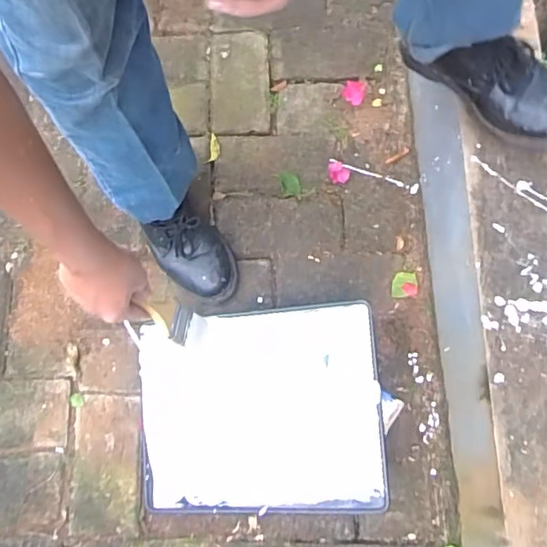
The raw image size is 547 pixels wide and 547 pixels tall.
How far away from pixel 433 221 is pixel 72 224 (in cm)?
58.6

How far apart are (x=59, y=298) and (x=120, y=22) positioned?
20.32 inches

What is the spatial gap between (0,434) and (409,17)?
805 millimetres

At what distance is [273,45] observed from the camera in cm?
100.6

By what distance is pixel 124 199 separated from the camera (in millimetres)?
750

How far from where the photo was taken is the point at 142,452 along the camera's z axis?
0.828 metres

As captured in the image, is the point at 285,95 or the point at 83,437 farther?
the point at 285,95

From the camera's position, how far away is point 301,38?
3.293 ft

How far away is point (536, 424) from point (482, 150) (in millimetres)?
360

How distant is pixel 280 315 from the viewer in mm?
855

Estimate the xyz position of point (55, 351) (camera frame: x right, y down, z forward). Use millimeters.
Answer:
(-344, 124, 876)

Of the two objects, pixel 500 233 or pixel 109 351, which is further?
pixel 109 351

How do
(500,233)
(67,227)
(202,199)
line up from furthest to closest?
(202,199), (500,233), (67,227)

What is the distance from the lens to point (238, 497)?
2.558 ft

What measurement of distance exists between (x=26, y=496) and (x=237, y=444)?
0.319 meters

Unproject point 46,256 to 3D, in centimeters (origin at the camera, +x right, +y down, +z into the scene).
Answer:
(-37.6, -2.8, 92.2)

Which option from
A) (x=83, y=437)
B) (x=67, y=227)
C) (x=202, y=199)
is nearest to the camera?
(x=67, y=227)

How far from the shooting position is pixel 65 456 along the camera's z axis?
83.4 centimetres

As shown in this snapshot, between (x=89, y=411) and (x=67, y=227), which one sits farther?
(x=89, y=411)

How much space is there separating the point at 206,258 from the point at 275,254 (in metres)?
0.116

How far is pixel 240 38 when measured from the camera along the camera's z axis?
1.025 meters

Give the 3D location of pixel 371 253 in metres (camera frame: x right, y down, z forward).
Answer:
(0.160, -0.033, 0.908)

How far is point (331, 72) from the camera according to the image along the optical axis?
3.268 ft
